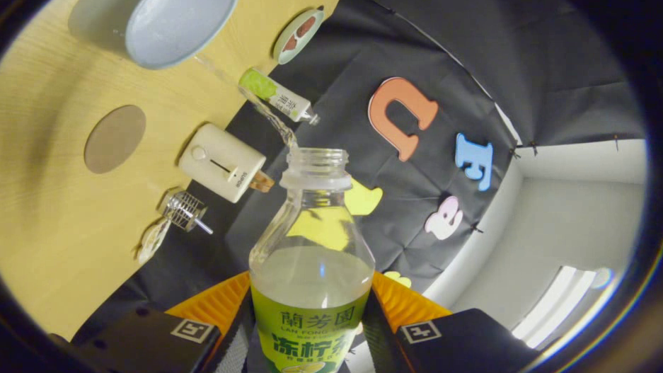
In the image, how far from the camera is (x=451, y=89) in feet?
2.717

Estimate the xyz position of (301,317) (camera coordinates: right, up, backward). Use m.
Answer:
(-0.011, -0.065, -0.082)

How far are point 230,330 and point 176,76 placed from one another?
0.373 meters

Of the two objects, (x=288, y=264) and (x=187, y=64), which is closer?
(x=288, y=264)

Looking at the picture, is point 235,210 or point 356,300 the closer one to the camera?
point 356,300

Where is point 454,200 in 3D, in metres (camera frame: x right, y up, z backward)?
(0.620, -0.087, -1.023)

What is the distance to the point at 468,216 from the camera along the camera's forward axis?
43.63 inches

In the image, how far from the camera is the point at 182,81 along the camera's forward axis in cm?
27.4

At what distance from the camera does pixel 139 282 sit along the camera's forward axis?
0.635 metres

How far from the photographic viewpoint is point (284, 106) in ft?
1.483

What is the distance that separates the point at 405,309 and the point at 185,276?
95.0 cm

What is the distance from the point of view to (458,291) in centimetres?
134.2

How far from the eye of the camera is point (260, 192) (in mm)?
731

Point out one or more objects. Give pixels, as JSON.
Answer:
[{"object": "white cup", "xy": [175, 13]}, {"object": "round brown coaster", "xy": [114, 138]}, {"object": "wooden table", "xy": [44, 214]}, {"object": "small round dish", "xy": [298, 34]}, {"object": "clear bottle", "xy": [310, 270]}]

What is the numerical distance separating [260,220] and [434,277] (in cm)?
108.0

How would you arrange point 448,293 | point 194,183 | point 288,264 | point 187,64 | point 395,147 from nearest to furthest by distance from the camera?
1. point 288,264
2. point 187,64
3. point 194,183
4. point 395,147
5. point 448,293

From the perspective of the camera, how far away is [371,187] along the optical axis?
85.5cm

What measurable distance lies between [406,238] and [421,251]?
0.514 ft
